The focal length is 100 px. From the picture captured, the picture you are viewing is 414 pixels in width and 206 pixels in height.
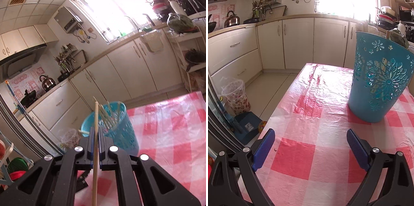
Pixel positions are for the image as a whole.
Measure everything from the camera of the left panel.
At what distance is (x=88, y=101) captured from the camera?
1.619 meters

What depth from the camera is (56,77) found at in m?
1.889

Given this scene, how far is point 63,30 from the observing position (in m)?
1.316

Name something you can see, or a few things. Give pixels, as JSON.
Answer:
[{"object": "white trolley", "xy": [194, 52]}, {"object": "wooden chopstick", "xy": [96, 120]}]

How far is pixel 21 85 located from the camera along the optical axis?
1236mm

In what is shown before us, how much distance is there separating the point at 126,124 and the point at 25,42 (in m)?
1.924

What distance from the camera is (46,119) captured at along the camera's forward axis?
103.8cm

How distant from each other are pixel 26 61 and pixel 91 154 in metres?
1.880

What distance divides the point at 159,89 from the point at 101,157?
1.232 meters

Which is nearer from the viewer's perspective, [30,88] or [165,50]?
[165,50]

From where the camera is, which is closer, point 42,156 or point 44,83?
point 42,156

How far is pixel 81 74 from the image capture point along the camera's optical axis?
1347mm

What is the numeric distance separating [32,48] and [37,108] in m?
0.996

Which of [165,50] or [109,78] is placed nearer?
[165,50]

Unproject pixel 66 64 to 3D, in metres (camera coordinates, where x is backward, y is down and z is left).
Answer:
(-1.777, -0.801, 0.725)

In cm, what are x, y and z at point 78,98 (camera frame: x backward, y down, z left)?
(-155.6, -7.8, 39.9)

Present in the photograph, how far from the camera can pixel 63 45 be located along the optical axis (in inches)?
65.37

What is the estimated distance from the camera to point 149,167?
5.4 centimetres
